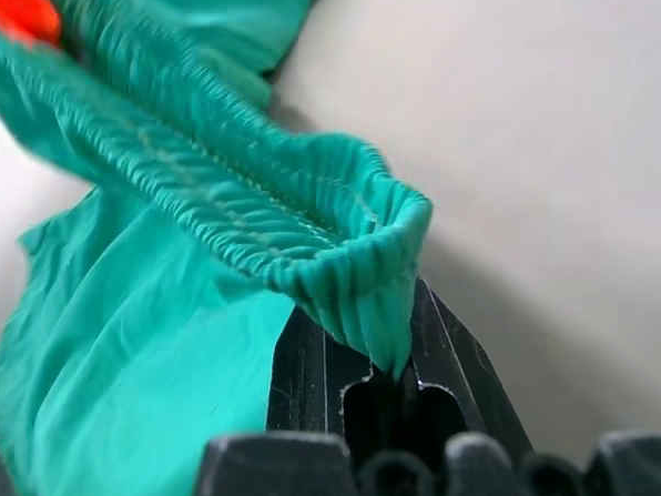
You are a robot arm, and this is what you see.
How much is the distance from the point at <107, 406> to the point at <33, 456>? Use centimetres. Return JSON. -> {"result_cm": 4.5}
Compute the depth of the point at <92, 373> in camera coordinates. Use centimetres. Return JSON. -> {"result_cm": 18.6}
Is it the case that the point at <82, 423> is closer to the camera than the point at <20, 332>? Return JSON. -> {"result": true}
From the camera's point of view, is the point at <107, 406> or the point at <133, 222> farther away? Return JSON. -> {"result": "point at <133, 222>"}
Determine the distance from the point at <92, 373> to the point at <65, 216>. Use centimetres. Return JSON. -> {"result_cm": 12.6}
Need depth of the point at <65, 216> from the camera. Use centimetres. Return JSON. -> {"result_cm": 26.8}
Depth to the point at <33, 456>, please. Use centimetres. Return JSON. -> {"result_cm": 18.2}
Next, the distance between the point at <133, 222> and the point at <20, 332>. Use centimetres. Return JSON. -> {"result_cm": 9.6}
